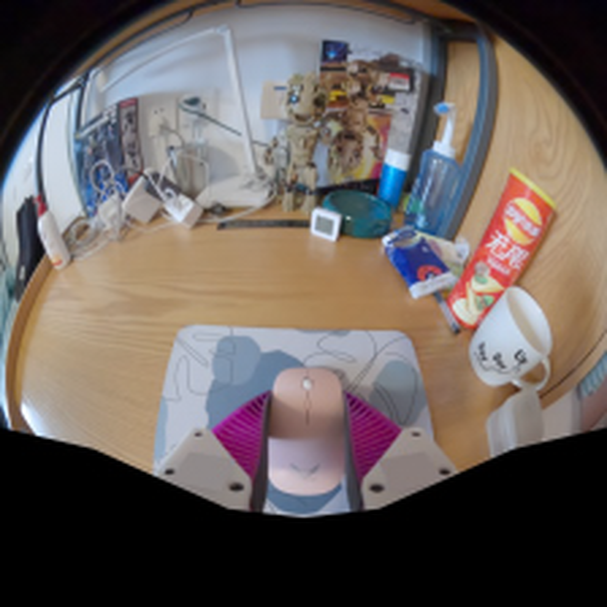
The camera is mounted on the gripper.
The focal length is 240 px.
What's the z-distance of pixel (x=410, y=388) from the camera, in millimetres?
211 mm
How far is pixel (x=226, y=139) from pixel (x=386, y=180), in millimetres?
350 mm
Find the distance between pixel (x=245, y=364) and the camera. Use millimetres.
221 mm
